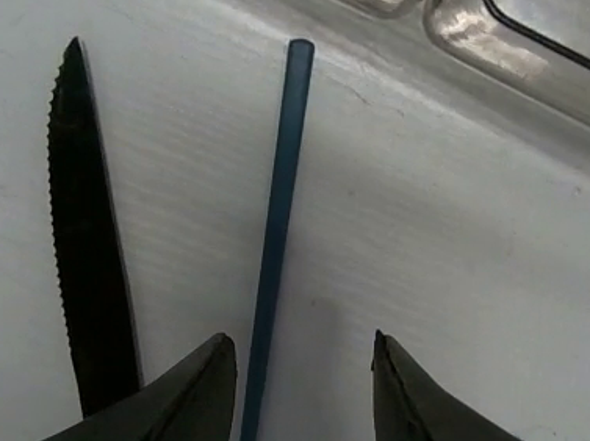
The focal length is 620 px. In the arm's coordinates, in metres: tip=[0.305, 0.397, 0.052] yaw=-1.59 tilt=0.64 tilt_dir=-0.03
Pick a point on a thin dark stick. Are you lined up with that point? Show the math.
Thin dark stick: pixel (266, 307)
Spot straight below the gripper: (306, 309)
Gap right in the picture ≈ -0.012 m
Gap up in the picture ≈ 0.001 m
Picture right, in the arm's axes = (cos(yaw), sin(yaw)) = (cos(-1.59), sin(-1.59)) = (-0.019, -1.000)
Picture up, in the arm's axes = (-sin(yaw), cos(yaw)) = (1.000, -0.019)
Move = gap right * picture right + gap up * picture up = -0.012 * (-0.019, -1.000) + 0.001 * (1.000, -0.019) = (0.001, 0.012) m
Goal = tip + move = (0.305, 0.397) + (0.001, 0.012) = (0.306, 0.409) m
Length of the move = sqrt(0.001^2 + 0.012^2) = 0.012 m
Lined up (within 0.02 m)? 0.012 < 0.02, so yes
